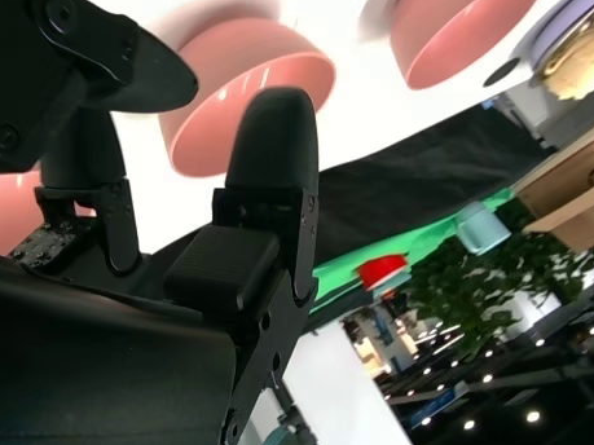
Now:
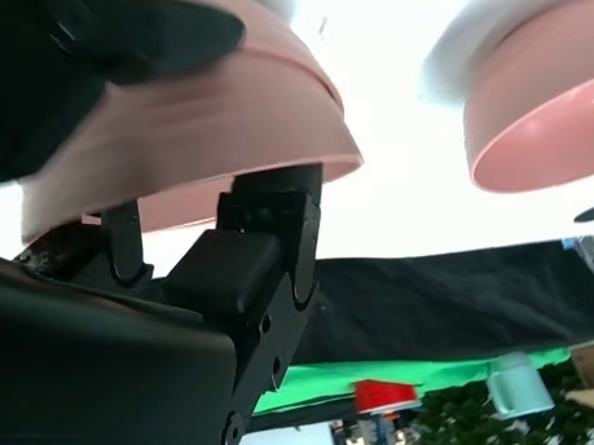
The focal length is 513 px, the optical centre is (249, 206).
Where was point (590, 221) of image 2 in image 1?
[495, 83]
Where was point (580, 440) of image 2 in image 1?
[548, 267]
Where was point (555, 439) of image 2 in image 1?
[528, 274]
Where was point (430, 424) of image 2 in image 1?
[422, 300]
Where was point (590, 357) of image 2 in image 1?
[534, 193]
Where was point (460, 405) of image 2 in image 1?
[442, 274]
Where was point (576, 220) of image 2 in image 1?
[485, 85]
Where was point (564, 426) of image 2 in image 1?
[532, 261]
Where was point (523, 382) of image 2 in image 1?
[484, 224]
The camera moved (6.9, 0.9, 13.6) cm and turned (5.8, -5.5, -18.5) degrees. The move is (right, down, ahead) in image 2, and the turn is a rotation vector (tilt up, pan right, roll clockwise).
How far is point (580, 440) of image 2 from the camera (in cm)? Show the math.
Same point in image 1: (548, 267)
Lens distortion: small
Without the rotation = (548, 267) rotated by (-5.8, 5.5, 18.5) degrees = (579, 435)
Disparity in y = 435 − 440 = -5 px, too small to triangulate
Depth ≈ 359.0 cm
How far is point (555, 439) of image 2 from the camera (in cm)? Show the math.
Same point in image 1: (528, 274)
Lens distortion: small
Without the rotation = (528, 274) rotated by (-5.8, 5.5, 18.5) degrees = (555, 434)
Disparity in y = 434 − 439 = -5 px, too small to triangulate
Depth ≈ 370.4 cm
